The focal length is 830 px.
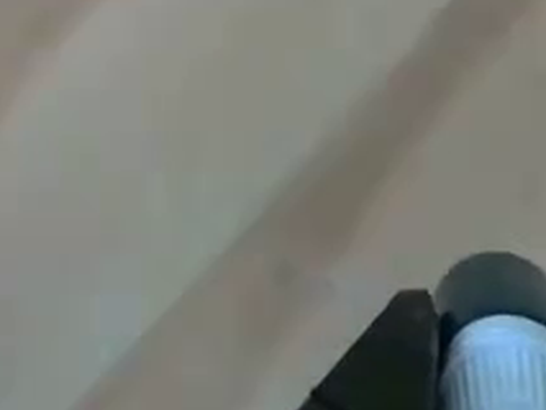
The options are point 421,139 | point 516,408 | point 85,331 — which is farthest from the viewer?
point 85,331

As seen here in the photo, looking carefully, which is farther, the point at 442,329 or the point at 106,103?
the point at 106,103

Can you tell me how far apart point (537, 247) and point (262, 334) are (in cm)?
5.2

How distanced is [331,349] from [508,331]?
68mm

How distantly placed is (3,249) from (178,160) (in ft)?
0.126

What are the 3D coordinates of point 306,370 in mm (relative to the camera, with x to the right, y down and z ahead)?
(7, 30, 155)

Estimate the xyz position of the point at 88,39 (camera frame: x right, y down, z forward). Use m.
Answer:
(-0.030, -0.028, 0.147)

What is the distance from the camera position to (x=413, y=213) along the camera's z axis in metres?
0.141

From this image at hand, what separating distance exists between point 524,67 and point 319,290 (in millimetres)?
53

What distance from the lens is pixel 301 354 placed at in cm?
15.4

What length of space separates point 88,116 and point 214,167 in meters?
0.023

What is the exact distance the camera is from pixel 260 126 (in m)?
0.143

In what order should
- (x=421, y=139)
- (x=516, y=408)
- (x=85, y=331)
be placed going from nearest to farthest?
(x=516, y=408), (x=421, y=139), (x=85, y=331)

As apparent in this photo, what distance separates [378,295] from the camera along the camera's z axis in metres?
0.147

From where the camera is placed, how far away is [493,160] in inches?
5.29

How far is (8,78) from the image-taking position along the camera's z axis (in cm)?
15.3

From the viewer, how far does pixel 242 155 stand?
0.146m

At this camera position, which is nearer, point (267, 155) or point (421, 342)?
point (421, 342)

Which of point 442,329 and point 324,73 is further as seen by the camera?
point 324,73

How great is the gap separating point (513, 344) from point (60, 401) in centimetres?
10.9

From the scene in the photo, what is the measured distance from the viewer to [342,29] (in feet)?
0.443

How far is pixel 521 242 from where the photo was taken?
137mm

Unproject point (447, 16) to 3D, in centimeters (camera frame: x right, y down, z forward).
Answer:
(2.8, -3.0, 13.0)
